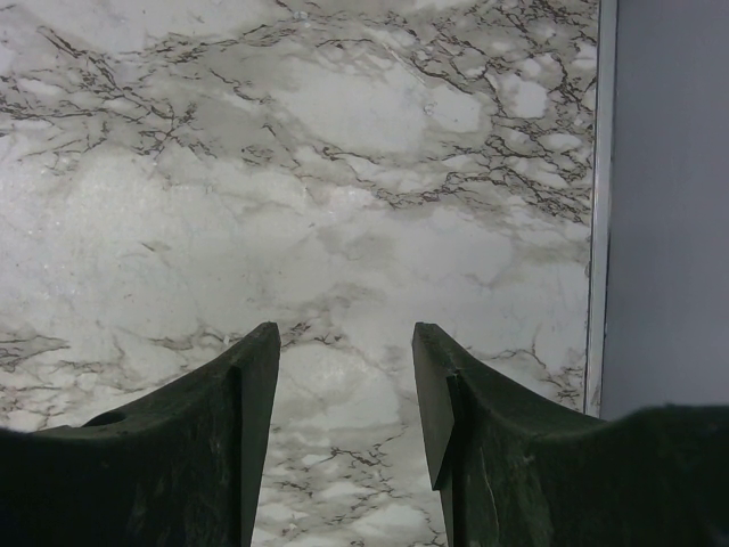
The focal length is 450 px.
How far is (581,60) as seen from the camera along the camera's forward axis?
0.26m

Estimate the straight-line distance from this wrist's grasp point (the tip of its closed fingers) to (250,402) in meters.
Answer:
0.05

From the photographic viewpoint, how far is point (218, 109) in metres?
0.23

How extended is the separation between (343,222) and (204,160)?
0.08 meters

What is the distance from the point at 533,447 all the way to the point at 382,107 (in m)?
0.22

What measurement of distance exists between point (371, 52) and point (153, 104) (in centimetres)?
11.6

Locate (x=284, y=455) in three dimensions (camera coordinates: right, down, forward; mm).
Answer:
(-46, 101, 251)

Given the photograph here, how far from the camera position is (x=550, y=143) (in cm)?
25.9

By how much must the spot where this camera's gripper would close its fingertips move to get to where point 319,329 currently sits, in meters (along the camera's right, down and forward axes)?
(-0.019, 0.012, 0.099)

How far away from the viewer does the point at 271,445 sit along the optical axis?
250mm

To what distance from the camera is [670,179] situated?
0.26 metres

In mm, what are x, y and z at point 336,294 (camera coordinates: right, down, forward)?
(-17, 10, 248)

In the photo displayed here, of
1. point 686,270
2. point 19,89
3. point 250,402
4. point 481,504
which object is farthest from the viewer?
point 686,270

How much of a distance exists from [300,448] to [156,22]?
23.5cm

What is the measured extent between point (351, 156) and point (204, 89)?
0.08 m

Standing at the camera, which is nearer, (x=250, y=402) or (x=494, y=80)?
(x=250, y=402)

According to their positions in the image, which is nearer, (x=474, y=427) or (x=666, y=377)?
(x=474, y=427)

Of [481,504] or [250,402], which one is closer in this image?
[481,504]

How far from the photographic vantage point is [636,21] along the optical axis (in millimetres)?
264

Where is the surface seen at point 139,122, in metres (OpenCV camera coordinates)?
(-0.114, -0.077, 0.223)

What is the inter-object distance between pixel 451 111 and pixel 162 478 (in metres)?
0.23

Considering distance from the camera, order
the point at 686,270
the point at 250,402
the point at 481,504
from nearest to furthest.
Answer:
the point at 481,504
the point at 250,402
the point at 686,270

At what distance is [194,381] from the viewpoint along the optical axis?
0.09 m

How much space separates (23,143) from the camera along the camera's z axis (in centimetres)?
21.6

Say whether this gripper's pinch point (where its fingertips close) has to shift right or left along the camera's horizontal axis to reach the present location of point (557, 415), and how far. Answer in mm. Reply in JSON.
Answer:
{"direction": "right", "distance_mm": 38}

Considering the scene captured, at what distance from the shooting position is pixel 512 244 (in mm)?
261

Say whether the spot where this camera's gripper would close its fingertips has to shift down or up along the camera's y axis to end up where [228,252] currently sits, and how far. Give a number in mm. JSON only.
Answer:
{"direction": "up", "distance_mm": 30}
